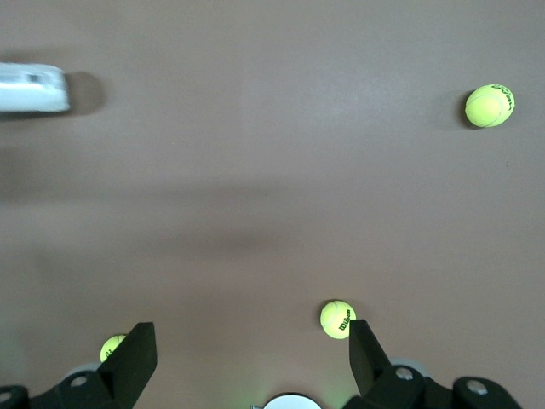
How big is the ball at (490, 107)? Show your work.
Physical size ≈ 6.5 cm
Opposite edges: (480, 87), (499, 123)
Apparent size = √((499 − 480)² + (123 − 87)²) = 41 px
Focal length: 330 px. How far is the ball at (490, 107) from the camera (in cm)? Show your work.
Distance = focal length × physical size / apparent size = 330 × 6.5 / 41 = 52.3 cm
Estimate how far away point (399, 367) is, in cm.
10.8
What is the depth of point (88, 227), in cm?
67.0
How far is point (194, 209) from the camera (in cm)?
64.4
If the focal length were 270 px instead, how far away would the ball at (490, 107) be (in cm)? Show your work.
Distance = focal length × physical size / apparent size = 270 × 6.5 / 41 = 42.8 cm
